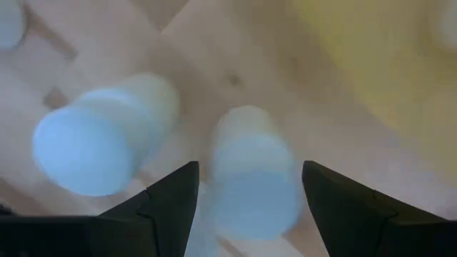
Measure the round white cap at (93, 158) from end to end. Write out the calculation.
Real span ≈ 3.6 cm
Endpoints: (39, 125), (130, 180)
Span in the image = √((130 − 39)² + (180 − 125)²) = 106 px
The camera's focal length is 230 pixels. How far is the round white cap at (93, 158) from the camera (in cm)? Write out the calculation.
Distance = focal length × real span ÷ span in the image = 230 × 3.6 ÷ 106 = 7.8 cm
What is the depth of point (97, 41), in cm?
13.4
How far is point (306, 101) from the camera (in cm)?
14.4
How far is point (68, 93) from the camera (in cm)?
14.6
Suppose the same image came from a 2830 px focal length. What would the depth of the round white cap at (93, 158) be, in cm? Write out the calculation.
Distance = focal length × real span ÷ span in the image = 2830 × 3.6 ÷ 106 = 96.1 cm
